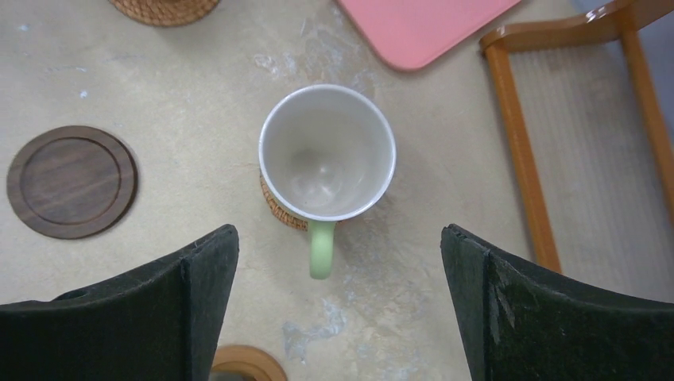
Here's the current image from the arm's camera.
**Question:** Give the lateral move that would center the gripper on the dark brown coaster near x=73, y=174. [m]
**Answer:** 0.210 to the left

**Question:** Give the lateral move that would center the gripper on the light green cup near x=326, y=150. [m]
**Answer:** 0.012 to the left

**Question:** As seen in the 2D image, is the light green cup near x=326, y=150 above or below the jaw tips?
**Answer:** above

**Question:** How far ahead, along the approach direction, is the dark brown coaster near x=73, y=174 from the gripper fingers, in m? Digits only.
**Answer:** 0.099

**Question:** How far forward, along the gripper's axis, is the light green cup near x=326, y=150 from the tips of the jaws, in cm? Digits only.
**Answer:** 11.9

